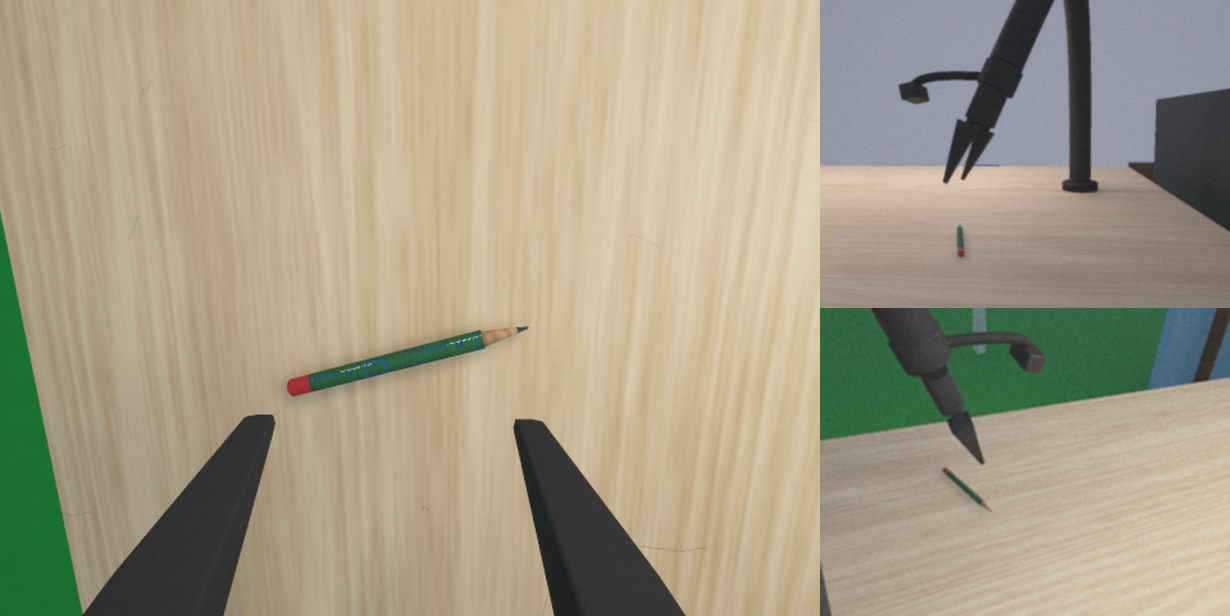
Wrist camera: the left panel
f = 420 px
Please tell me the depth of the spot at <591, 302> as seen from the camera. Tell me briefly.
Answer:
Roughly 202 mm from the viewpoint.
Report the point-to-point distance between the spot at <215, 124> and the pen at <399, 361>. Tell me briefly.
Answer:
They're about 145 mm apart.
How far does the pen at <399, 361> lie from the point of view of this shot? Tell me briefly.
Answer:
About 208 mm from the camera.
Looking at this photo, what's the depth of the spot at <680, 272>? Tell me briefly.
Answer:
Around 195 mm.
